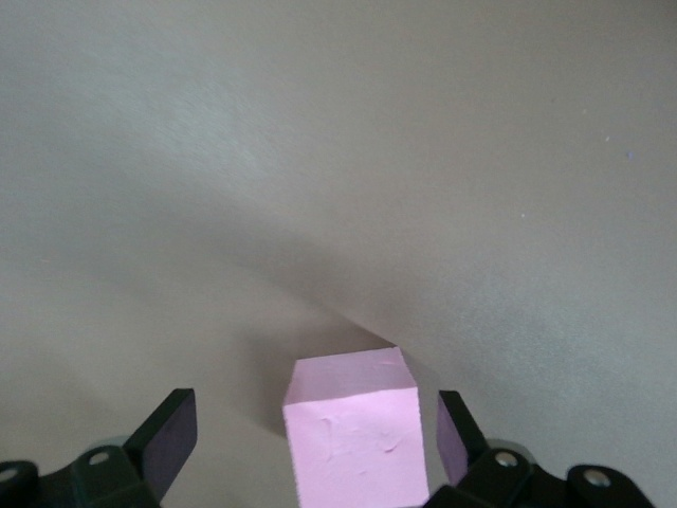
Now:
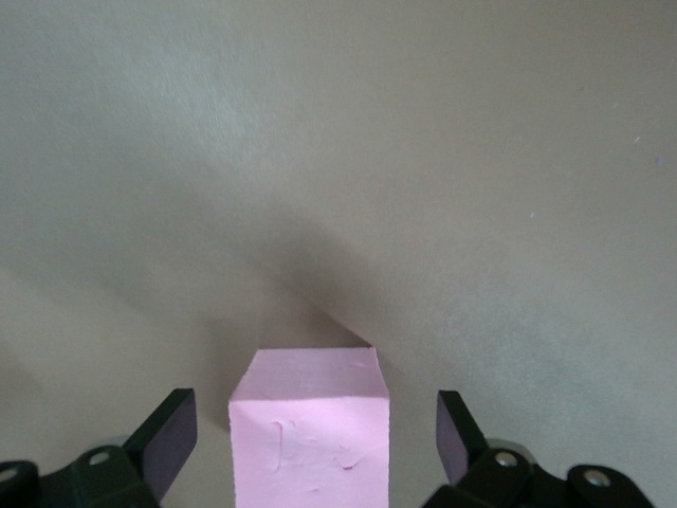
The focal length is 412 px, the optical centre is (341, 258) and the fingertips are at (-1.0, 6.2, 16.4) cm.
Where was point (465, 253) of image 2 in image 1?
[468, 255]
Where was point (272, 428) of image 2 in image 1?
[321, 424]
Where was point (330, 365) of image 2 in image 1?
[362, 366]
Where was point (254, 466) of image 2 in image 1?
[310, 457]
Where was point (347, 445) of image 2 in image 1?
[386, 431]
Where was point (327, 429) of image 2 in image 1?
[367, 419]
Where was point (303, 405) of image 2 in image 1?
[345, 401]
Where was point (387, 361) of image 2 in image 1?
[411, 357]
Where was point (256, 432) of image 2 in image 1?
[308, 429]
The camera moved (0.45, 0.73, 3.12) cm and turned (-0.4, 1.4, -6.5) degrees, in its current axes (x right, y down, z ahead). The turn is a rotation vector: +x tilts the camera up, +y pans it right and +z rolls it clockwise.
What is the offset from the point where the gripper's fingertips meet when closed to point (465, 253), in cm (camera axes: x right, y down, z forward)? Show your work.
In image 1: (468, 255)
Lens distortion: small
Without the rotation = (468, 255) rotated by (0.4, -1.4, 6.5) degrees = (457, 266)
Shift in y = 266 - 253 = 13 px
Pixels from centre = 266 - 258 = 8 px
Depth = (focal length * move down - pixels from centre * move ahead) / shift = (412 * 0.73 - 8 * 3.12) / 13 = (300.76 - 24.96) / 13 = 275.8 / 13 = 21.2 cm
Right of the camera = (x - centre x) * depth / focal length = (465 - 341) * 21.2 / 412 = 6.4 cm
Down from the camera = (y - centre y) * depth / focal length = (253 - 258) * 21.2 / 412 = -0.3 cm
Offset = (right, down, depth) - fingertips = (6.4, -0.3, 21.2) - (-1.0, 6.2, 16.4) = (7.4, -6.5, 4.8) cm
Would the fingertips close on that exact spot? no
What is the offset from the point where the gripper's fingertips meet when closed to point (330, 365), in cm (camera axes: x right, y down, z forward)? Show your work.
In image 1: (362, 366)
Lens distortion: small
Without the rotation = (362, 366) rotated by (0.4, -1.4, 6.5) degrees = (340, 364)
Shift in x = 340 - 330 = 10 px
Pixels from centre = 340 - 341 = -1 px
Depth = (focal length * move right - pixels from centre * move ahead) / shift = (412 * 0.45 - (-1) * 3.12) / 10 = (185.4 - (-3.12)) / 10 = 188.52 / 10 = 18.9 cm
Right of the camera = (x - centre x) * depth / focal length = (330 - 341) * 18.9 / 412 = -0.5 cm
Down from the camera = (y - centre y) * depth / focal length = (365 - 258) * 18.9 / 412 = 4.9 cm
Offset = (right, down, depth) - fingertips = (-0.5, 4.9, 18.9) - (-1.0, 6.2, 16.4) = (0.5, -1.3, 2.5) cm
Would the fingertips close on that exact spot? no
